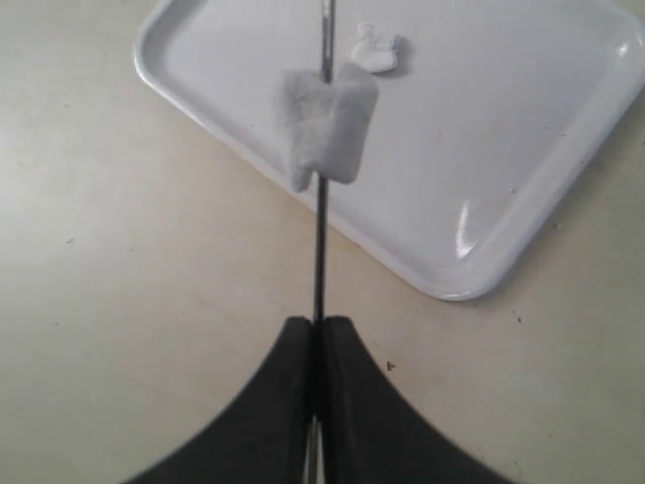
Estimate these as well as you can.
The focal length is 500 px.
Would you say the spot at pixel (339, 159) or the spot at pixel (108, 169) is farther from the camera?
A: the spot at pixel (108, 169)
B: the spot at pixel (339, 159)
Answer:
A
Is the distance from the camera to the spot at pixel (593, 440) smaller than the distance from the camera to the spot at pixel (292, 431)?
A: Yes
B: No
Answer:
B
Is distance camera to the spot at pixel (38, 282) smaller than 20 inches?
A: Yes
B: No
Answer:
A
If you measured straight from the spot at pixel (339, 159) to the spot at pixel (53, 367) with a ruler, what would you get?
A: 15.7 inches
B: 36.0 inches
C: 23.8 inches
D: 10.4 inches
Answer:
D
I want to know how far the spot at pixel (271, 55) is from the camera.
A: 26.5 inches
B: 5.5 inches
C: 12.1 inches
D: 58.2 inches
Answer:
C
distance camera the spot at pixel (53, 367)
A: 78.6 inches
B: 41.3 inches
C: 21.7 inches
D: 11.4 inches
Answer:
D
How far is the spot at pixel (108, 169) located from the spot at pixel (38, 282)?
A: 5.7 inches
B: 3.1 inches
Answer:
B
